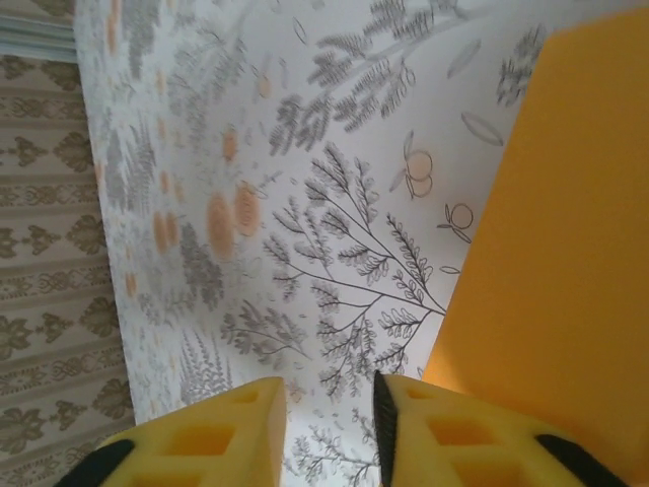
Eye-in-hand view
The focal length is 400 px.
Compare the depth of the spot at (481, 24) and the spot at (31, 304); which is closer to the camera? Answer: the spot at (481, 24)
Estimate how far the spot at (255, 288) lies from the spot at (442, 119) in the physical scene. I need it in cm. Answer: 14.3 centimeters
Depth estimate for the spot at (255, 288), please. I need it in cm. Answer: 21.7 centimeters
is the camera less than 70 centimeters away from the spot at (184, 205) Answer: yes
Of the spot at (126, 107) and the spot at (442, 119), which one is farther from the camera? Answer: the spot at (126, 107)
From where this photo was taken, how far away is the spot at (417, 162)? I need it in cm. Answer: 11.7 centimeters
